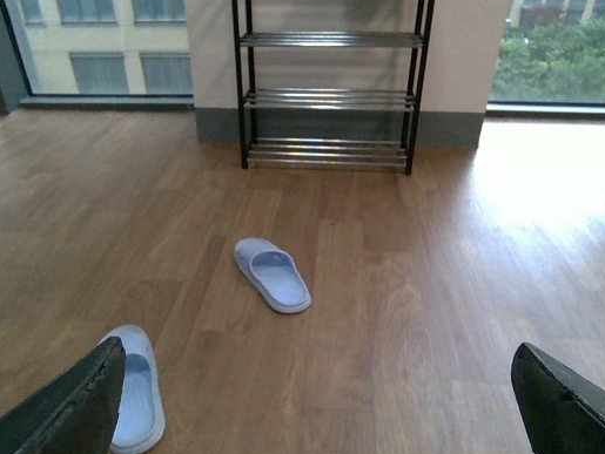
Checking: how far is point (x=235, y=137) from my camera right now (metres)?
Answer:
1.66 metres
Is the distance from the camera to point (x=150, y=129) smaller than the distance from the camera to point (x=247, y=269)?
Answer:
No
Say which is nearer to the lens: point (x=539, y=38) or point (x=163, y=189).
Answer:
Point (x=163, y=189)
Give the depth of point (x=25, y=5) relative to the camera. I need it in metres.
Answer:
1.91 metres
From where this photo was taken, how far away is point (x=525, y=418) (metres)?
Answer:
0.10 metres
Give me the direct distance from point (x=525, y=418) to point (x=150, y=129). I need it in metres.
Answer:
1.89 metres
